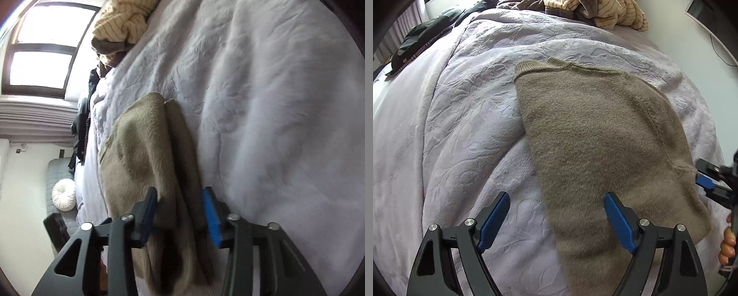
[request] In this picture, how far from the camera is the sweater at (x=601, y=141)? Give it in millimetres.
[reply] 115
[request] Please determine how far apart the bed at (x=463, y=113) and point (x=512, y=81) are. Give it in millimetres.
[reply] 79
[request] Tell me the distance between the camera and point (x=441, y=202). Give it in millimetres.
[reply] 119
[request] Looking at this photo, what's the depth of the bed at (x=463, y=113)? Give it in millimetres.
[reply] 151
[request] What's the z-distance of point (x=553, y=59) from the camera? Give it in millimetres.
[reply] 155
